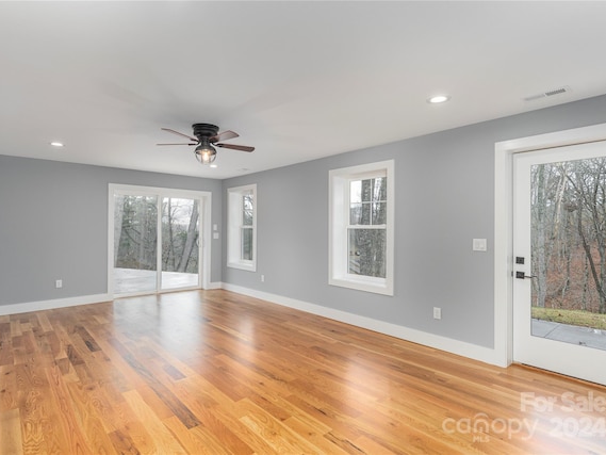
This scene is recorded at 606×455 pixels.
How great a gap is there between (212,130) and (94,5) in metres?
1.80

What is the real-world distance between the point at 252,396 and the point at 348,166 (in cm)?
325

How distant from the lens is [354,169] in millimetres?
4671

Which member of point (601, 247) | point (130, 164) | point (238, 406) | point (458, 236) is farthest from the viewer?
point (130, 164)

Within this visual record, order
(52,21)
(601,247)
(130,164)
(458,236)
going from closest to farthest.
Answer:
(52,21) < (601,247) < (458,236) < (130,164)

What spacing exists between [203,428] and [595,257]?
11.3 feet

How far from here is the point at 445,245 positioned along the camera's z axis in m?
3.75

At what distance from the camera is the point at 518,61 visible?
2209mm

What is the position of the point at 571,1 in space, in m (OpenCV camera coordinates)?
(1.29, -1.09, 1.65)

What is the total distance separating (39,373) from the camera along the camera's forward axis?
115 inches

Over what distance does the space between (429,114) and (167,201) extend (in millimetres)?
5288

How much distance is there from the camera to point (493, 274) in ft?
11.1

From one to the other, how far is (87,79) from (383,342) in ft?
12.7

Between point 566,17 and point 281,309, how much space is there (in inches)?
188

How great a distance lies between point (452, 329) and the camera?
367cm

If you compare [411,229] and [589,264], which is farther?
[411,229]

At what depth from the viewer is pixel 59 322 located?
451cm

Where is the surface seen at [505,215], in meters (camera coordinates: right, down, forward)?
(1.97, -0.11, 3.31)

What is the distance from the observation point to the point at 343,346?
12.4ft

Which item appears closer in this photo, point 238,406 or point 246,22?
point 246,22

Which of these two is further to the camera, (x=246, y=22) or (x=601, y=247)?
(x=601, y=247)

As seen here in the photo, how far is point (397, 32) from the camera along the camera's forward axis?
73.3 inches

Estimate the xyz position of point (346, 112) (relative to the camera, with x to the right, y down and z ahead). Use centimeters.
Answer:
(41, -109, 314)
